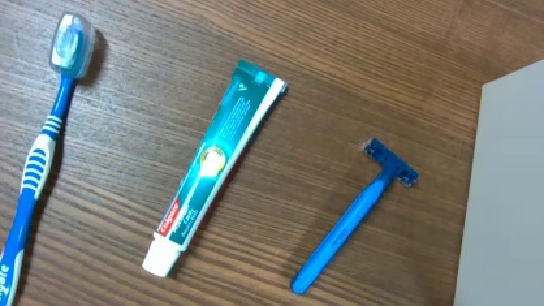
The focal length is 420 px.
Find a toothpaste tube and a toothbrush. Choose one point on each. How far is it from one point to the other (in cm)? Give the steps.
Toothpaste tube: pixel (255, 90), depth ≈ 26.6 cm
Toothbrush: pixel (73, 44), depth ≈ 23.9 cm
Gap across the image ≈ 10.4 cm
Depth gap = 26.6 - 23.9 = 2.7 cm
Distance = √(gap across the image² + depth gap²) = √(10.4² + 2.7²) = 10.7 cm
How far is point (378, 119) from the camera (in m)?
0.288
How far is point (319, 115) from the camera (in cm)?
28.2
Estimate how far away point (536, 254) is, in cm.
21.4
